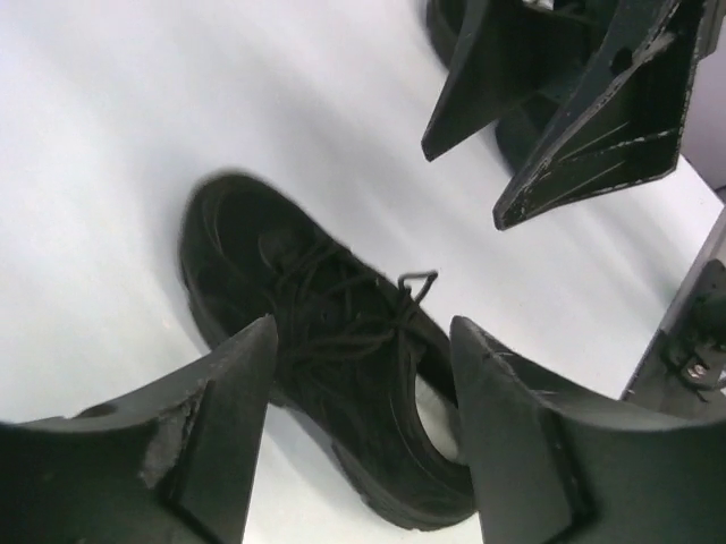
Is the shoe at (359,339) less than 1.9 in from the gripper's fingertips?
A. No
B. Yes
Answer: A. No
